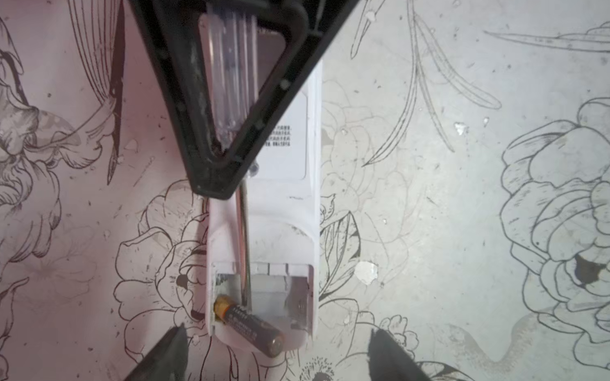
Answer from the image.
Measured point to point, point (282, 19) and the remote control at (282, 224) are 3.3 in apart.
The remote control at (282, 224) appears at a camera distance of 5.3 in.
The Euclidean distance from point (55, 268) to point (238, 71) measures 5.8 in.
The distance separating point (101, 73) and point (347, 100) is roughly 5.4 in.
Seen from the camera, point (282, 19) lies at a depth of 3.1 in.
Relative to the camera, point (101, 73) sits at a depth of 5.7 in.
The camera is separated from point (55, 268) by 5.5 in.
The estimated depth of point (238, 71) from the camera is 3.6 in.
